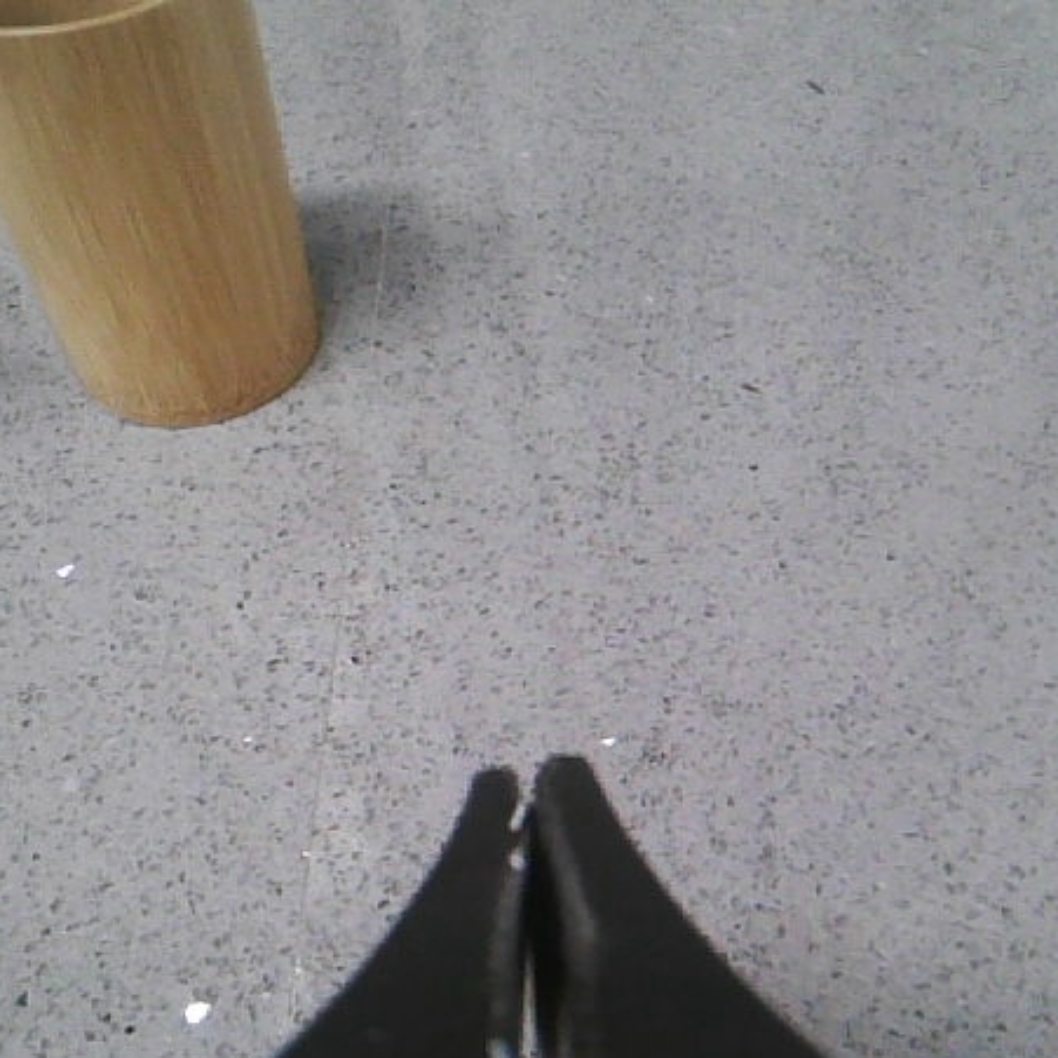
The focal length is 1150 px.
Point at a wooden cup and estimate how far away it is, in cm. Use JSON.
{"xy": [111, 118], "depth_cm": 27.5}
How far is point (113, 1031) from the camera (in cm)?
25.2
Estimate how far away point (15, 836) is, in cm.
28.0
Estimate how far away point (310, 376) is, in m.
0.373
